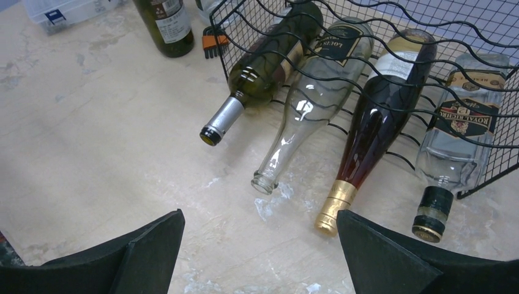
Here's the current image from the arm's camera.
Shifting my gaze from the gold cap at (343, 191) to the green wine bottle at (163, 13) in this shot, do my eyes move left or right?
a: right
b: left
b
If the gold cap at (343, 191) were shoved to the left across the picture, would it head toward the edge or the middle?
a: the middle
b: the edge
a
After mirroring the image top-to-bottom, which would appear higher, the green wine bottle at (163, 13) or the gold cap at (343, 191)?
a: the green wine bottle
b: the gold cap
b
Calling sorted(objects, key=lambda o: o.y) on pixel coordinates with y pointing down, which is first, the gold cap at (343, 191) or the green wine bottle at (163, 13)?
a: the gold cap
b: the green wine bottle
b
